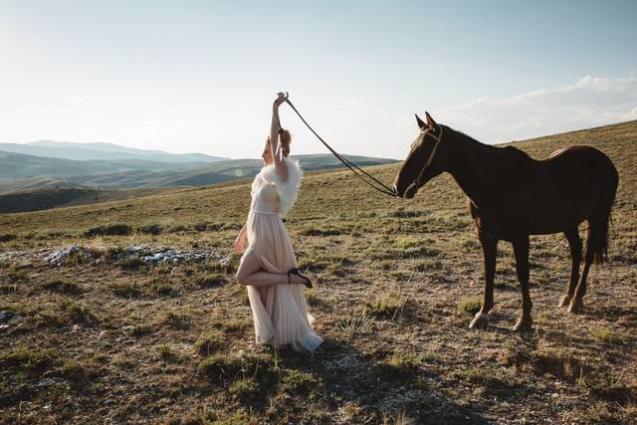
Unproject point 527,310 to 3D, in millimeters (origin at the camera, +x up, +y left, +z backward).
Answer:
(-1449, -3097, -5449)

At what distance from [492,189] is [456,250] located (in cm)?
595

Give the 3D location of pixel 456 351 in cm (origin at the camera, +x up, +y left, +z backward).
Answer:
(-187, -185, -493)

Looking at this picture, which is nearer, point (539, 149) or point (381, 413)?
point (381, 413)

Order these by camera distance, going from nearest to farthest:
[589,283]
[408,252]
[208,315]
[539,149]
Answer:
1. [208,315]
2. [589,283]
3. [408,252]
4. [539,149]

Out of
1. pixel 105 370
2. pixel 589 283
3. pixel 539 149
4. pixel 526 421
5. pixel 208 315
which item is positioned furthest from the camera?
pixel 539 149

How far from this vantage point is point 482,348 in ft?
16.4

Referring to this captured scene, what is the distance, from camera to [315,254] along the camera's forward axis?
1066 cm

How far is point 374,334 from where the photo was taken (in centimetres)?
545

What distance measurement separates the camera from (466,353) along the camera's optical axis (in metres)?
4.86

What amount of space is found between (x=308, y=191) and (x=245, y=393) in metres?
32.5

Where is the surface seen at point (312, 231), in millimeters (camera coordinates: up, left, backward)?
(-799, 273, -15508)

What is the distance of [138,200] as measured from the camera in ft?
152

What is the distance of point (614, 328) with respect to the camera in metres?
5.53

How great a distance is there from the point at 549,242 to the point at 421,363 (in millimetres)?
8540

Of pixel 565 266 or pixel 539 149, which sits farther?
pixel 539 149

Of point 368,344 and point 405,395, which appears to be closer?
point 405,395

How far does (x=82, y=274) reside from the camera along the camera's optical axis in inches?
339

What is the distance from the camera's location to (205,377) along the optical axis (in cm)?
437

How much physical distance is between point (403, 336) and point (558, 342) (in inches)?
84.0

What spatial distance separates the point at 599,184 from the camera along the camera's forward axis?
245 inches

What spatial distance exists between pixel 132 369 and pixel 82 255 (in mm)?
6517

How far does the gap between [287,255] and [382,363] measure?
1832 millimetres
